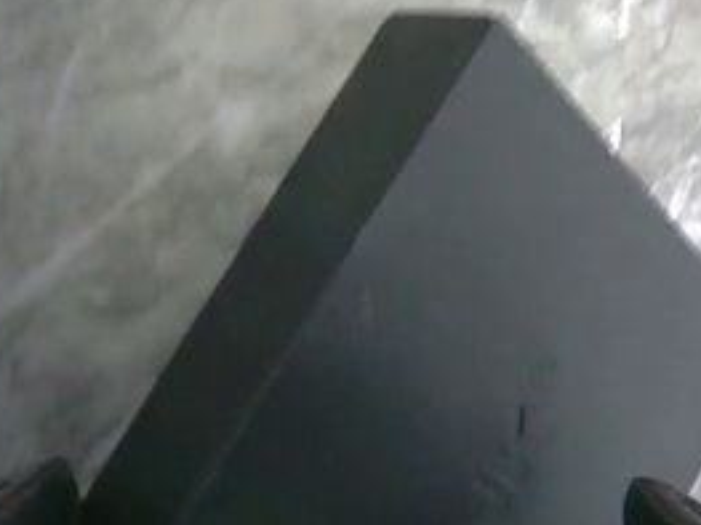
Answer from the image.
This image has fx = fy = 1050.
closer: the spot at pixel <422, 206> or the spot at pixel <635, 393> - the spot at pixel <422, 206>
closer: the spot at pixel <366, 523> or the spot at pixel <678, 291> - the spot at pixel <366, 523>
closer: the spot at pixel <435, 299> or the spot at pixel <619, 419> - the spot at pixel <435, 299>
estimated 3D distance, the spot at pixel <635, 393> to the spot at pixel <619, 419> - 0.2 inches
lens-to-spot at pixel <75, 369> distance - 5.9 inches
